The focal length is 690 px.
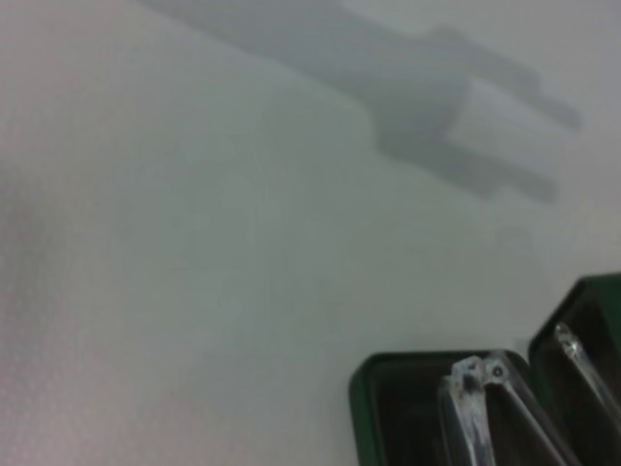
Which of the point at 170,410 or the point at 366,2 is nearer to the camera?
the point at 170,410

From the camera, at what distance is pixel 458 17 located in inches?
14.64

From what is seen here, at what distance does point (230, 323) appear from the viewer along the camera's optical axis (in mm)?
244

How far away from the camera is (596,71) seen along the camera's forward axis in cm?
38.6

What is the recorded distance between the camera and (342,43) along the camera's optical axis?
33.5 cm

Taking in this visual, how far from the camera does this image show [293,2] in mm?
341

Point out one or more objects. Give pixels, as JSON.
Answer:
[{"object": "clear glasses", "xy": [474, 411]}, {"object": "case", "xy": [378, 425]}]

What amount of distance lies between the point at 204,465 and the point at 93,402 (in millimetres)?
40

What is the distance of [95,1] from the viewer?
30.4 centimetres

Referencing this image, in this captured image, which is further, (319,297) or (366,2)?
(366,2)

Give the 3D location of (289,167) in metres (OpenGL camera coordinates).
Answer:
(-0.008, 0.027, -0.286)

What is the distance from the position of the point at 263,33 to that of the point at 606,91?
0.192 meters

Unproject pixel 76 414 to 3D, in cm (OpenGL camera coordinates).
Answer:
(-7.1, -5.5, -21.4)

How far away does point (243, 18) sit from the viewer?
325 mm

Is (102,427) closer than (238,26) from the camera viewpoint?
Yes

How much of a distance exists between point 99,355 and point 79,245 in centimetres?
4.0

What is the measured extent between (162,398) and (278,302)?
0.054 m

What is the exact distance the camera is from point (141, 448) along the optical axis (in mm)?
214
